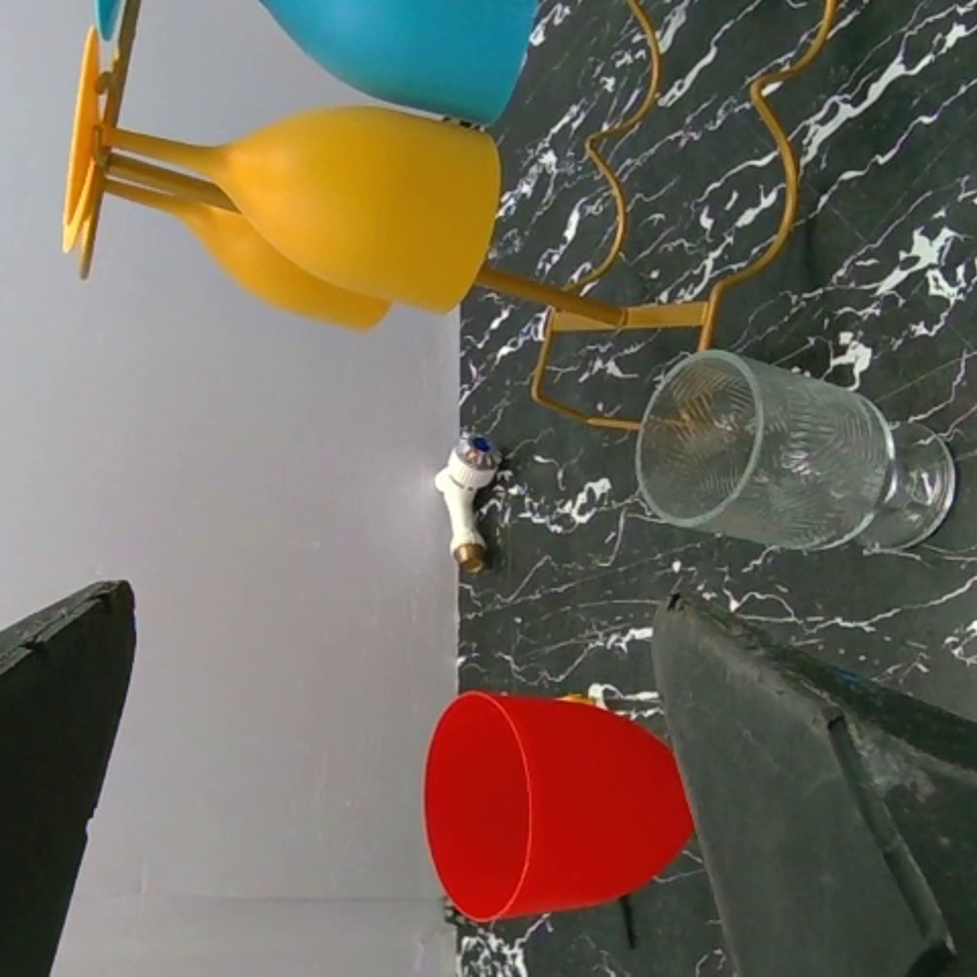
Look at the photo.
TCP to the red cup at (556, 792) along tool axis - 3.4 centimetres.
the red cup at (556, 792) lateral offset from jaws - Right by 5.5 centimetres.
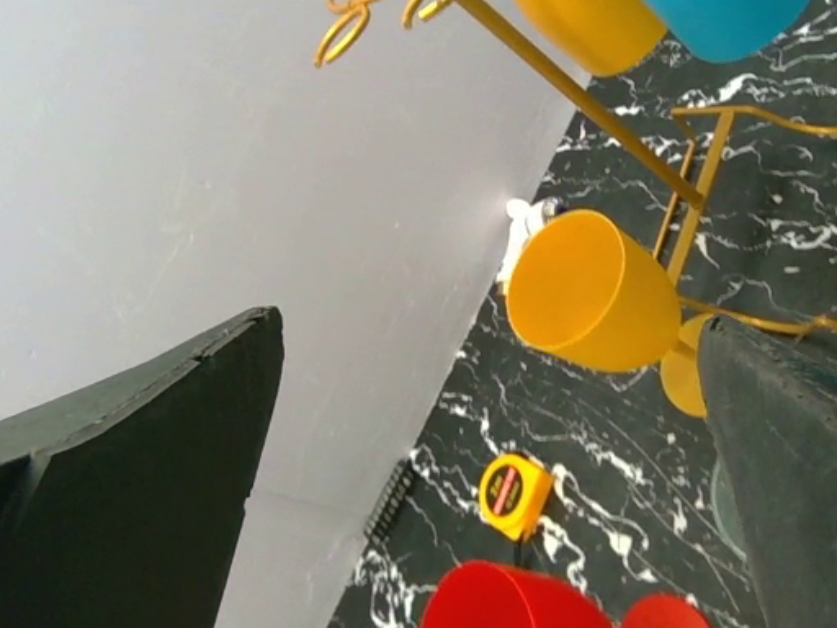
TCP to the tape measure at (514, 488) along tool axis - 12.2 centimetres.
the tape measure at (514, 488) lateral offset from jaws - Right by 1.4 centimetres.
